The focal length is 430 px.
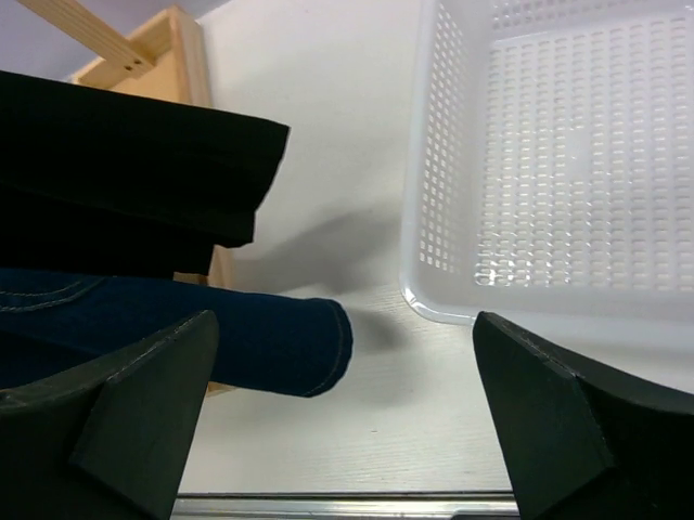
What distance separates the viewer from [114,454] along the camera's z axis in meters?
0.087

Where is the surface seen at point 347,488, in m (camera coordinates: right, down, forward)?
(0.003, 0.232, 0.429)

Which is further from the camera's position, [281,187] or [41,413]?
[281,187]

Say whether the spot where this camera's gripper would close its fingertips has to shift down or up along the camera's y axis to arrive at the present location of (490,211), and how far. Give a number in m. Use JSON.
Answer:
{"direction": "up", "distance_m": 0.065}

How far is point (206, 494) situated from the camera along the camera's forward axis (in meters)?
0.496

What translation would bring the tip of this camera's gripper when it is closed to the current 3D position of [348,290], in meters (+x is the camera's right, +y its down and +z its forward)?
(0.007, 0.016, 0.318)

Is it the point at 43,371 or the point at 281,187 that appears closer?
the point at 43,371

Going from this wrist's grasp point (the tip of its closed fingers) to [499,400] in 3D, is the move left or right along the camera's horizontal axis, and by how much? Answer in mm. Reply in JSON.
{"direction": "right", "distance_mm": 47}

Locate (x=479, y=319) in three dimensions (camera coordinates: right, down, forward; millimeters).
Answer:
(44, 20, 139)

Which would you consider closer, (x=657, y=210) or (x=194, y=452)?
(x=657, y=210)

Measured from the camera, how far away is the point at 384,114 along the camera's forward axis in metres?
0.488

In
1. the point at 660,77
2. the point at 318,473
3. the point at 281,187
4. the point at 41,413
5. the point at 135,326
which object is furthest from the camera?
the point at 281,187

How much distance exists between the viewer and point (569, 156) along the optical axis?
39.6 cm

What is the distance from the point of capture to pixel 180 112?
0.293 metres

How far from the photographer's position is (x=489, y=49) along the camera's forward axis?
1.475 ft

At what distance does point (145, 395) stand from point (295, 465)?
405 mm

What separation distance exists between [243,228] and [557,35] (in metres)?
0.363

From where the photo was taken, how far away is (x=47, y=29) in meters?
0.721

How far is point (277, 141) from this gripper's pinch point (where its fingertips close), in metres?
0.203

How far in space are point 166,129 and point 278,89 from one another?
1.003 feet

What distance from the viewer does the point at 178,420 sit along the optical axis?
4.67 inches

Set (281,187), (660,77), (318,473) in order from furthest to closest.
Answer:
1. (281,187)
2. (318,473)
3. (660,77)

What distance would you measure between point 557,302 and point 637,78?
0.217 metres

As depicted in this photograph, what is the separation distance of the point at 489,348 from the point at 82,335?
0.771 ft

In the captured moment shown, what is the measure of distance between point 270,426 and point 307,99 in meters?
0.397

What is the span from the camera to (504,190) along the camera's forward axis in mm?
415

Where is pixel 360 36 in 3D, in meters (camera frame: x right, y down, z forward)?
(0.019, -0.274, 0.523)
